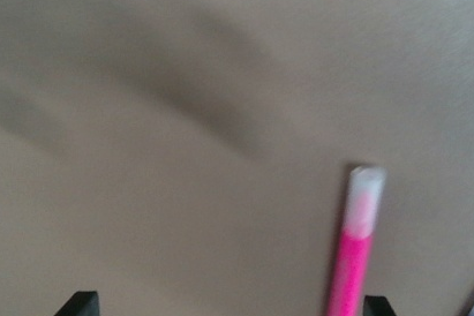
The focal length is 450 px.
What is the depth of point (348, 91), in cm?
20.1
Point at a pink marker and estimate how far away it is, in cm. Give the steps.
Location: (367, 180)
Opposite edges: (337, 255), (367, 261)
Span in the image = √((367 − 337)² + (261 − 255)²) = 31 px
True span ≈ 1.6 cm
Depth = focal length × true span ÷ span in the image = 450 × 1.6 ÷ 31 = 23.2 cm
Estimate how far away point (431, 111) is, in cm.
20.6
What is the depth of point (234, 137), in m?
0.215
